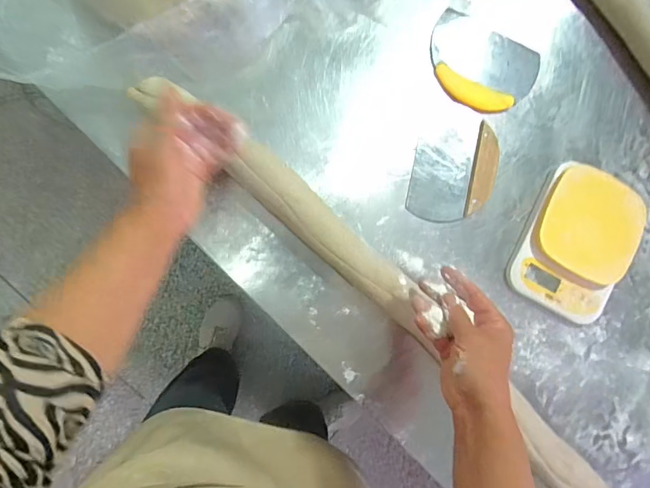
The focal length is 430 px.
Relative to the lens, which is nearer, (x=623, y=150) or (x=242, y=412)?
(x=623, y=150)

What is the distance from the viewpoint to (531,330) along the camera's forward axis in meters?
0.575

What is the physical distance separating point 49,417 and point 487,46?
64.0 cm

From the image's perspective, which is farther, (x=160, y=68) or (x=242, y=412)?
(x=242, y=412)

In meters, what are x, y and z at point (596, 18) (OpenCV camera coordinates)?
(0.398, -0.329, 0.609)

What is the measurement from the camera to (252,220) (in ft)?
1.770

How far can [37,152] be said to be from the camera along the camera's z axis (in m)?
1.240

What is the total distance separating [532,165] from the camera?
1.937 ft

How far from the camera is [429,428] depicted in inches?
21.70

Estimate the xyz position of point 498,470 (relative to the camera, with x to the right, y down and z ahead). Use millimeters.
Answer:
(156, 202, 373)

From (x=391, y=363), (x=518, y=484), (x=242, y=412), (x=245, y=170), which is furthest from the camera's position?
(x=242, y=412)

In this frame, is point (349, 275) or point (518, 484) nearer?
point (518, 484)

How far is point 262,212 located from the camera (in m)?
0.539

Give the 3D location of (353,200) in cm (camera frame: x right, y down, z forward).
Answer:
(3.9, -5.7, 55.6)

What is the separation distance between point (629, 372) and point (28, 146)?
1483mm

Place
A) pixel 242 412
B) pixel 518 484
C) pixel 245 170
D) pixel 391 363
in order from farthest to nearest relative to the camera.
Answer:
pixel 242 412 → pixel 391 363 → pixel 245 170 → pixel 518 484

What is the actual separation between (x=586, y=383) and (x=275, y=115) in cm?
56.3

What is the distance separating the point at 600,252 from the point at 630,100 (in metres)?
0.235

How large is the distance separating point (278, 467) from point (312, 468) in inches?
1.96

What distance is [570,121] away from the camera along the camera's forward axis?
23.39 inches

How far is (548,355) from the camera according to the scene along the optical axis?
578mm

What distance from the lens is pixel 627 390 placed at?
23.05 inches

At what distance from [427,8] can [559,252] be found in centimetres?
36.6
